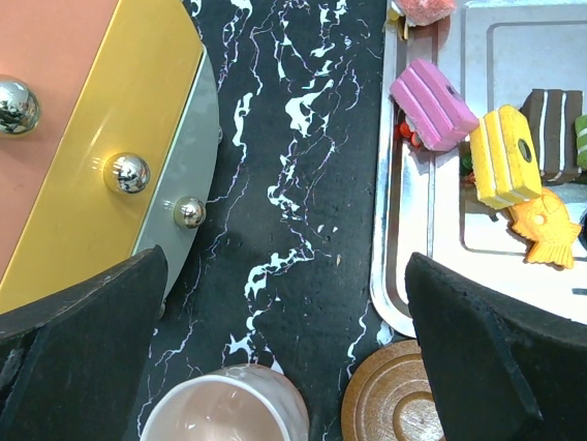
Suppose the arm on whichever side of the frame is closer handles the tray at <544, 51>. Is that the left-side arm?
No.

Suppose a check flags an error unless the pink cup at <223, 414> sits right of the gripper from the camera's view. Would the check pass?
No.

